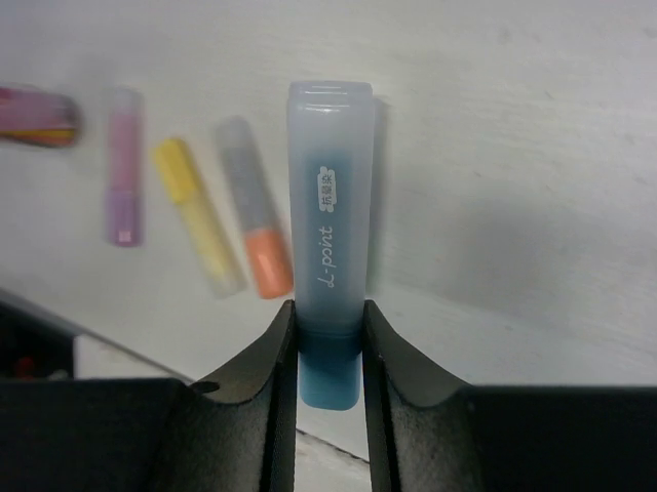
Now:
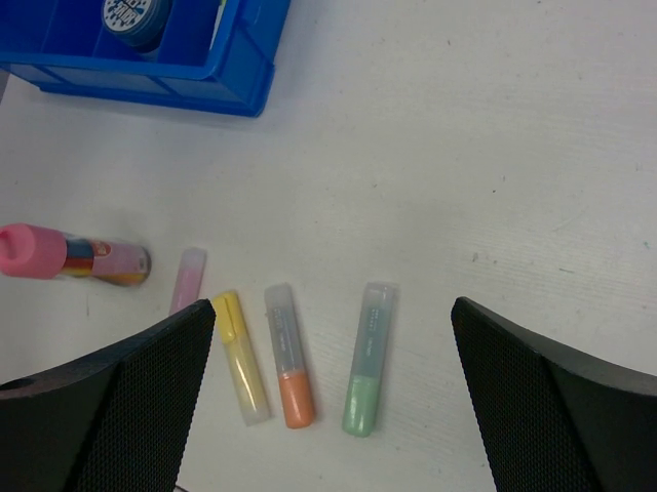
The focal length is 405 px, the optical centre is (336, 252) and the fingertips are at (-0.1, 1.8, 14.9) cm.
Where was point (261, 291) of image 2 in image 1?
[210, 132]
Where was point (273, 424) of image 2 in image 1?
[247, 295]
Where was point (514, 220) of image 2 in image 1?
out of view
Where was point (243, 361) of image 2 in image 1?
[200, 223]
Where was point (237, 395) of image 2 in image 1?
[199, 263]
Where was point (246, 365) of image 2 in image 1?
[205, 228]
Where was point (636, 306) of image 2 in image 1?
out of view
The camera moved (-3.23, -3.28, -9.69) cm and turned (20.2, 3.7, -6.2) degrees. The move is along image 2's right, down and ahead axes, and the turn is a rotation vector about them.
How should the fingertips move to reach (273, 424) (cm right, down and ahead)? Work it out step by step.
Same point in image 1: (247, 295)
Lens distortion: small
Without the rotation = (247, 295) rotated by (-20.2, -3.7, 6.2) degrees = (195, 441)
Shift in x = 195 - 273 = -78 px
Pixels from centre = 195 - 336 = -141 px
Depth = (focal length * move right - pixels from centre * move ahead) / shift = (405 * (-3.23) - (-141) * (-9.69)) / (-78) = (-1308.15 - 1366.29) / (-78) = -2674.44 / (-78) = 34.3 cm
Right of the camera ~ -5.4 cm
Down from the camera ~ 14.8 cm
Offset = (right, down, depth) - fingertips = (-5.4, 14.8, 34.3) - (-0.1, 1.8, 14.9) = (-5.3, 13.0, 19.4) cm
Between the fingers? no
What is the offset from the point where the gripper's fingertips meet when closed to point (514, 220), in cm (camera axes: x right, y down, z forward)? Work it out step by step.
Same point in image 1: out of view, so can't triangulate
Estimated depth ~ 30.5 cm
Right of the camera = (x - centre x) * depth / focal length = (514 - 336) * 30.5 / 405 = 13.4 cm
Down from the camera = (y - centre y) * depth / focal length = (220 - 252) * 30.5 / 405 = -2.4 cm
Offset = (right, down, depth) - fingertips = (13.4, -2.4, 30.5) - (-0.1, 1.8, 14.9) = (13.5, -4.2, 15.6) cm
Between the fingers? no
